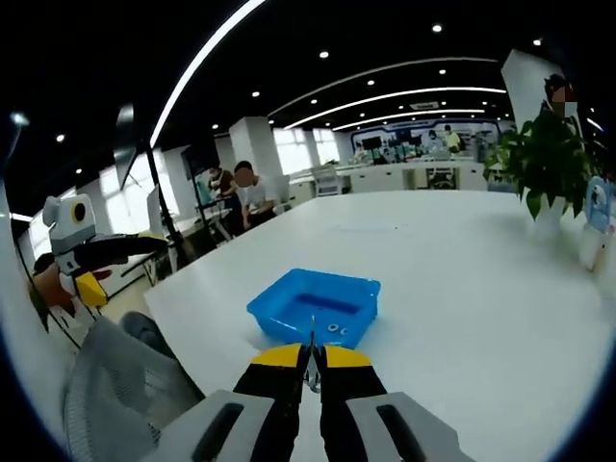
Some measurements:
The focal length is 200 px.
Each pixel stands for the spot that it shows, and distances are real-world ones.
| distance the spot at pixel (241, 285) to the spot at pixel (468, 133) | 6.490 metres |
| the spot at pixel (365, 122) → the spot at pixel (172, 372) length | 6.645 metres |
| distance from camera to the spot at pixel (172, 372) | 0.225 metres |
| more distant of the spot at pixel (468, 133) / the spot at pixel (241, 285) | the spot at pixel (468, 133) |
| farther from viewpoint the spot at pixel (188, 185) vs the spot at pixel (391, 335) | the spot at pixel (188, 185) |
